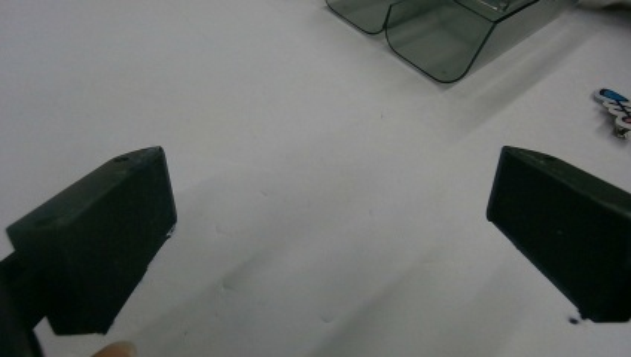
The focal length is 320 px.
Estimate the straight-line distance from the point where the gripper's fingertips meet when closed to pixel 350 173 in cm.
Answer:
4.4

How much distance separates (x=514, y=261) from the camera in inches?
5.30

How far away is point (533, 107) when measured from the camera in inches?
7.80

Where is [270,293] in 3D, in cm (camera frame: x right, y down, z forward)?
(-1.6, 4.1, 11.4)

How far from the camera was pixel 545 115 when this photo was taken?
0.640ft

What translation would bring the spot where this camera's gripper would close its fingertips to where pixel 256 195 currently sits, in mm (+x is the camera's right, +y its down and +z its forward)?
(-30, 12, 29)

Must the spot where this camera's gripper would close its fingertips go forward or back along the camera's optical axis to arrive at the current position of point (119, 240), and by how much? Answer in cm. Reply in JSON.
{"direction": "back", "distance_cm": 4.3}

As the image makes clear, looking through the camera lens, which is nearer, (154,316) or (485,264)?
(154,316)

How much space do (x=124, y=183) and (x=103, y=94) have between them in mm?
121

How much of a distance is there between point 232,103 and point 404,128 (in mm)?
91

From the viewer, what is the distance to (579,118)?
0.651 ft

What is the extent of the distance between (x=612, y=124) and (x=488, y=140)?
0.093m

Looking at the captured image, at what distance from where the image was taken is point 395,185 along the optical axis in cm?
15.0

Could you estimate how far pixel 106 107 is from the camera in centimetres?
15.4

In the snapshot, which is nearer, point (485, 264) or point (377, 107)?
point (485, 264)

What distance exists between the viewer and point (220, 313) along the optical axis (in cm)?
10.9

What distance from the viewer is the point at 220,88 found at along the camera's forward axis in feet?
0.563

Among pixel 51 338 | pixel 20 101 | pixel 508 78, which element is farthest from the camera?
pixel 508 78

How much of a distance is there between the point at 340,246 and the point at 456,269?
4.8 cm

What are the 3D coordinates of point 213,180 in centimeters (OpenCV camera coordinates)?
(-4.4, 0.1, 13.8)

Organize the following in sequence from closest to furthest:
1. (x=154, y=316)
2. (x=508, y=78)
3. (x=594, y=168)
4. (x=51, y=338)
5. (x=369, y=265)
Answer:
1. (x=51, y=338)
2. (x=154, y=316)
3. (x=369, y=265)
4. (x=594, y=168)
5. (x=508, y=78)

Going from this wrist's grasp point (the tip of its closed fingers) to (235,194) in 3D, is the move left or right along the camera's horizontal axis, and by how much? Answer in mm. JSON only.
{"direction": "left", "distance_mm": 38}

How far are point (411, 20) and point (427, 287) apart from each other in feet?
0.602

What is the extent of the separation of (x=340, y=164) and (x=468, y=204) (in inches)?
2.44

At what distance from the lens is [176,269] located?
11.5 centimetres

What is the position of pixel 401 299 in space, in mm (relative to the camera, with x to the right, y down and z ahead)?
(32, 45, 119)

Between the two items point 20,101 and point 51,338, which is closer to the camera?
point 51,338
